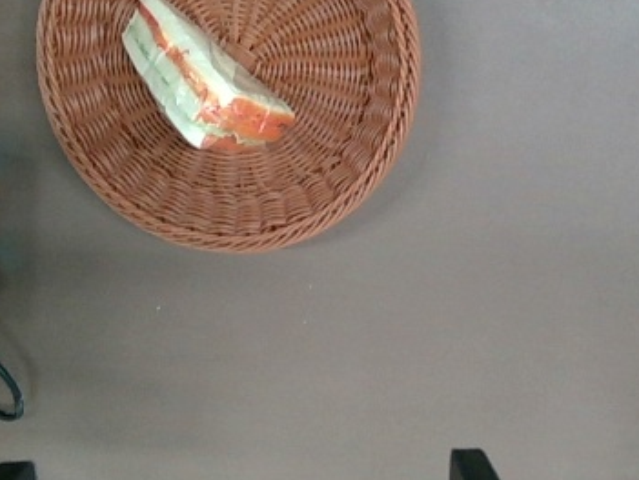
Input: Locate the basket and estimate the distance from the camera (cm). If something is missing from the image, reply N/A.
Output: (344, 10), 55.6 cm
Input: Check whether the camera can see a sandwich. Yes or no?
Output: yes
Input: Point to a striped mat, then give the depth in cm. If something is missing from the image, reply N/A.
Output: N/A
